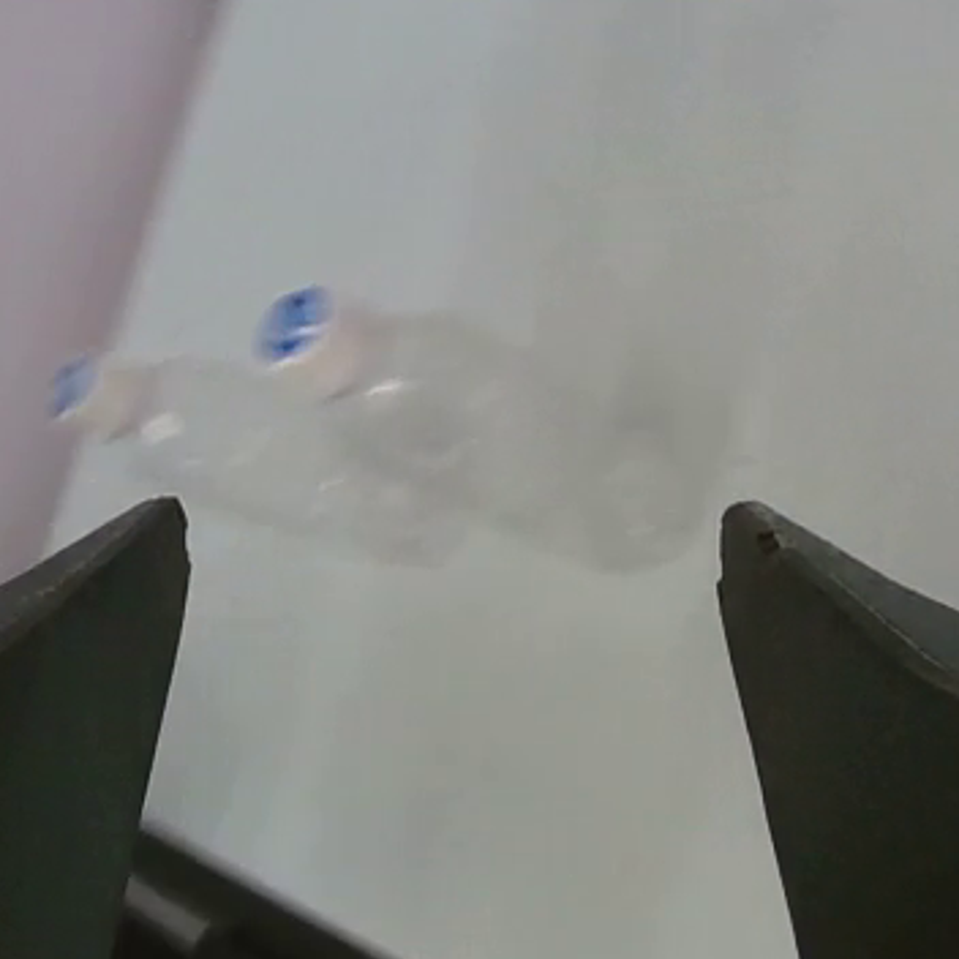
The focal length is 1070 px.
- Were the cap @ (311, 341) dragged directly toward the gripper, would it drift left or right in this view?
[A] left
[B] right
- B
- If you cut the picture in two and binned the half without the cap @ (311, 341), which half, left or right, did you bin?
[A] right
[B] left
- A
